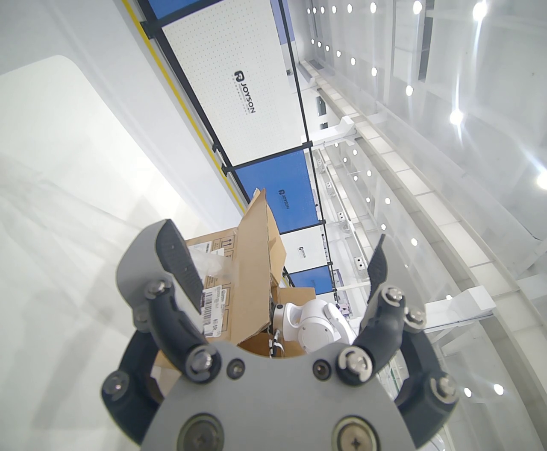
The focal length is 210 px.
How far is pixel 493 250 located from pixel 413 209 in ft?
6.25

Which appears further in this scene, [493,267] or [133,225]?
[493,267]

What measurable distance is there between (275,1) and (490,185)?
454.3 centimetres

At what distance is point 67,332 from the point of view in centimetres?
23.3

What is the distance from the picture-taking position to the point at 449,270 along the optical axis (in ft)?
14.39

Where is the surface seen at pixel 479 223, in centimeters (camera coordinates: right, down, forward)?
(407.1, -4.6, 391.9)

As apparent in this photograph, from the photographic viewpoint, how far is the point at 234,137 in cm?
236.6

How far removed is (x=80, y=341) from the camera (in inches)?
9.59

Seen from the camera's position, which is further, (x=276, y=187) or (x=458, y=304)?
(x=458, y=304)

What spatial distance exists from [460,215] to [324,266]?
323.3 centimetres

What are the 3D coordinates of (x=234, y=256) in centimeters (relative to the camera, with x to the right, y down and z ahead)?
(-8.4, 6.0, 38.9)

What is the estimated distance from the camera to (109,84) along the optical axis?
1137 millimetres

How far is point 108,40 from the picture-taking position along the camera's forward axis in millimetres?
1173

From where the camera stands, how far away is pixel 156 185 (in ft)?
1.49

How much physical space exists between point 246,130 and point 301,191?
1.14m

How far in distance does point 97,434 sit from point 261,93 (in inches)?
96.22

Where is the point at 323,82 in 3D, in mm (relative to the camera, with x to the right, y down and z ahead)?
(1664, -5368, 7472)

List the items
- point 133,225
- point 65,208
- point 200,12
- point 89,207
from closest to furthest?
point 65,208 → point 89,207 → point 133,225 → point 200,12

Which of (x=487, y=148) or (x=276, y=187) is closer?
(x=276, y=187)

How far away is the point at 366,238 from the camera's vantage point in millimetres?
6957

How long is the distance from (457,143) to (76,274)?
5.67 m

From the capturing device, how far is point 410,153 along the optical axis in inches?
207.78

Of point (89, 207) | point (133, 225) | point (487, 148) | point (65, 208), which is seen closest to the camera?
point (65, 208)
